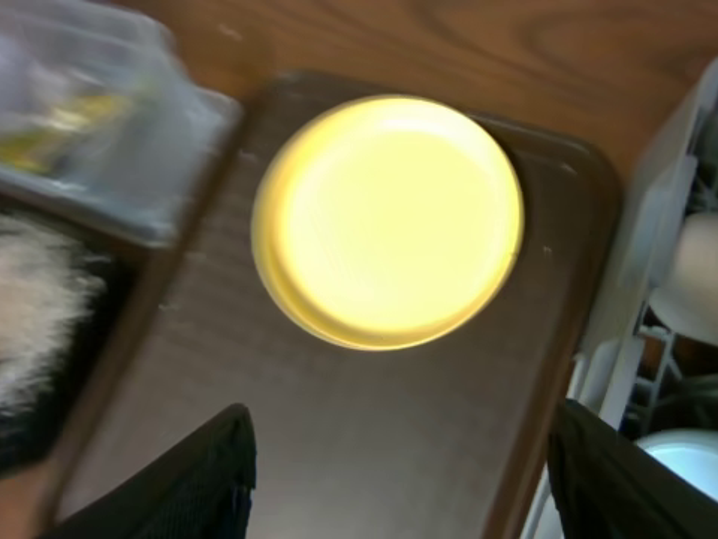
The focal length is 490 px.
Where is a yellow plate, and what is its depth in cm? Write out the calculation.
Pixel: (389, 219)
Opposite edges: (291, 318), (480, 129)
Apparent span = √((480 − 291)² + (318 − 129)²) = 267 px
Real span ≈ 18.8 cm
Depth = focal length × real span / apparent span = 490 × 18.8 / 267 = 34.5 cm
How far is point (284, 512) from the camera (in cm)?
31.4
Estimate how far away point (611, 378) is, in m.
0.216
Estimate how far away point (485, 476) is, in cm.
29.9
